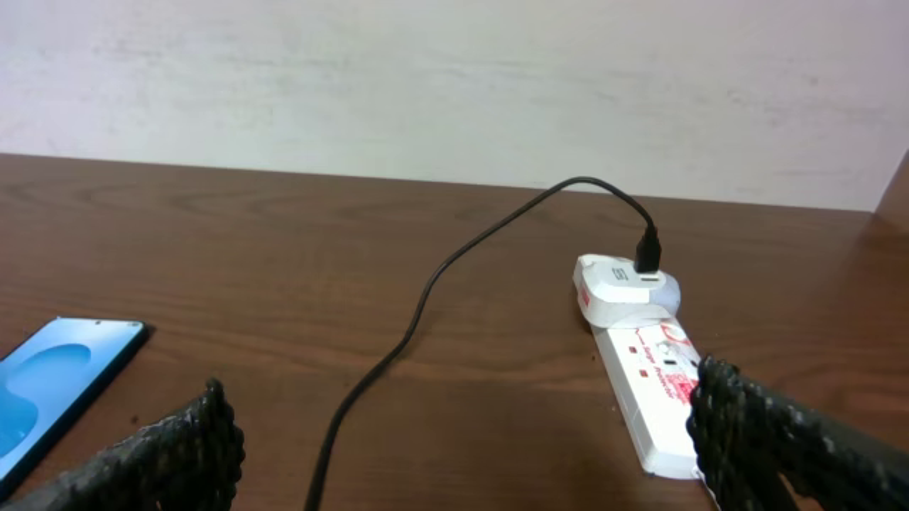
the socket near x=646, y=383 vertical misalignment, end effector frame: 12.8 cm down
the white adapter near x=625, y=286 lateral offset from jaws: 12.4 cm to the right
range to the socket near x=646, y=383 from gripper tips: 24.2 cm
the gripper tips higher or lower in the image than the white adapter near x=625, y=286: lower
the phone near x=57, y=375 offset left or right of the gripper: 26.0 cm to the left
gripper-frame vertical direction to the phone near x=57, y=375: down
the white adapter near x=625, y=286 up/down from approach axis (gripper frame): 8.7 cm down
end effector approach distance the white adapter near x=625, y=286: 21.9 cm
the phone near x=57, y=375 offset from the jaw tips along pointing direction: 16.6 cm
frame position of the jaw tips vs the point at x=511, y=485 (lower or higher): higher
